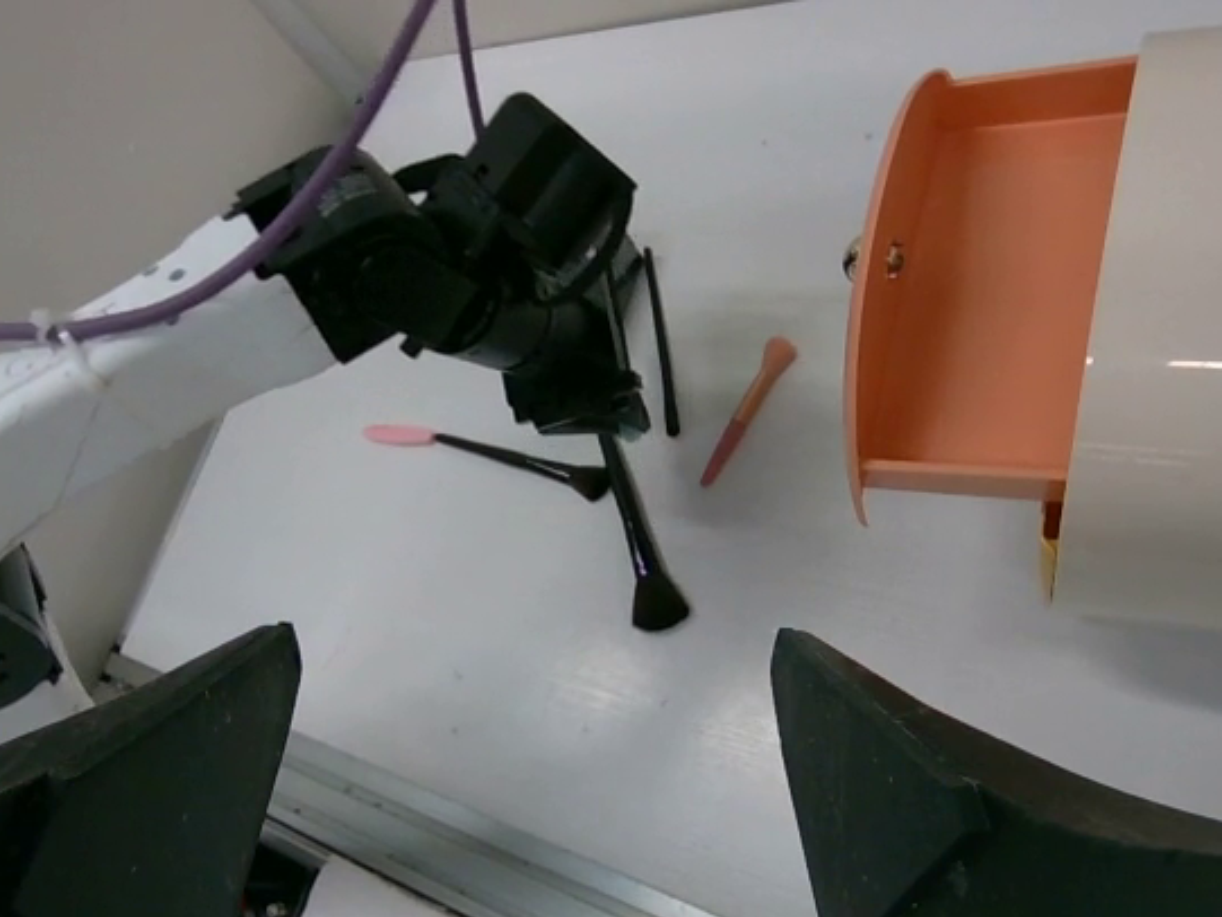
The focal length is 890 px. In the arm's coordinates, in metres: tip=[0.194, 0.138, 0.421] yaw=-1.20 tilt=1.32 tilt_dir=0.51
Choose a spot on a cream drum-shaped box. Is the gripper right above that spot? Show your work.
Cream drum-shaped box: pixel (1177, 339)
Going straight down, the gripper lands at: (915, 841)
Error right in the image ≈ 0.134 m
Error up in the image ≈ 0.127 m
Image right, in the arm's axes = (cos(yaw), sin(yaw)) = (cos(-1.20), sin(-1.20)) = (0.362, -0.932)
Image up, in the arm's axes = (-sin(yaw), cos(yaw)) = (0.932, 0.362)
Move = error right · image right + error up · image up = 0.134 · (0.362, -0.932) + 0.127 · (0.932, 0.362) = (0.167, -0.079) m
Target = tip + move = (0.194, 0.138) + (0.167, -0.079) = (0.361, 0.059) m
Length of the move = √(0.167² + (-0.079)²) = 0.185 m
Lined up (within 0.02 m)? 0.185 ≥ 0.02, so no
